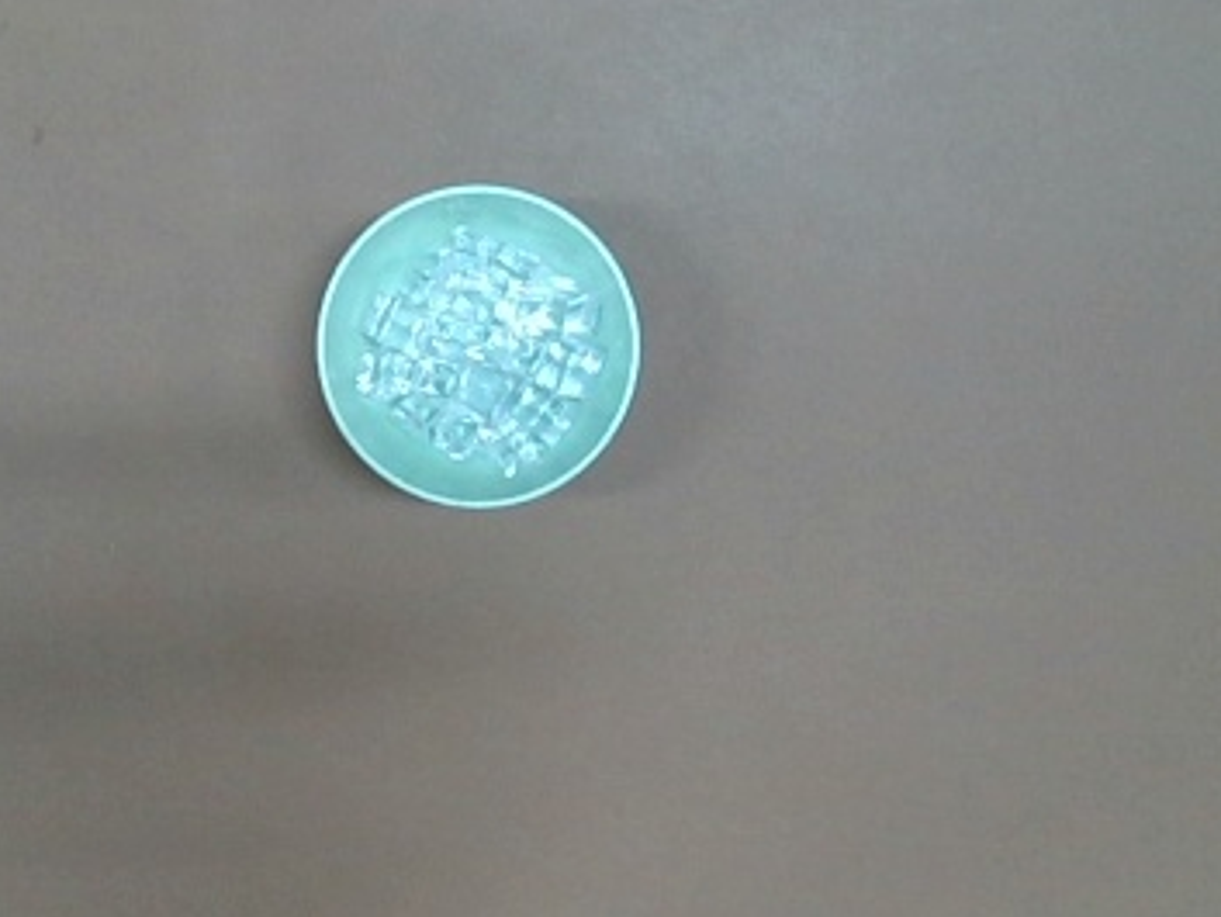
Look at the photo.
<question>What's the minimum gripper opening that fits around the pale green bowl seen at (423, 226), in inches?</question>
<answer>5.3 in</answer>
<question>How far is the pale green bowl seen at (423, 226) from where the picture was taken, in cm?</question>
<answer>57.0 cm</answer>
